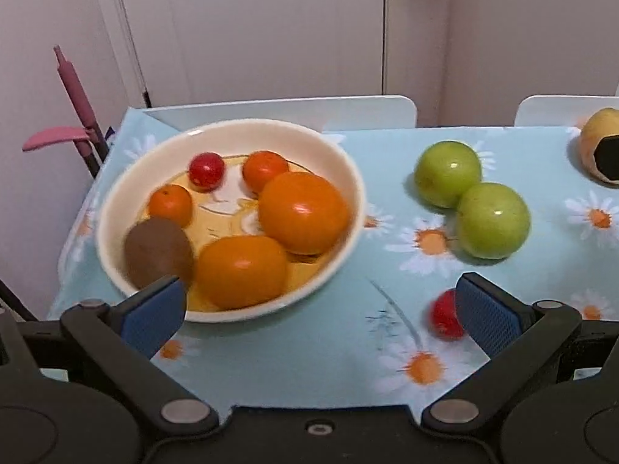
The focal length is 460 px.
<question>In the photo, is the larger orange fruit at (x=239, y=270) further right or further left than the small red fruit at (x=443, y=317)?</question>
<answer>left</answer>
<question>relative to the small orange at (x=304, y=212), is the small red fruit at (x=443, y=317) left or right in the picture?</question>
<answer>right</answer>
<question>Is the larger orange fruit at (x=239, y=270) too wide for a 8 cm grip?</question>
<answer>nope</answer>
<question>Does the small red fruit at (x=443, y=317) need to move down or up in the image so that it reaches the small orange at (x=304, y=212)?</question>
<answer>up</answer>
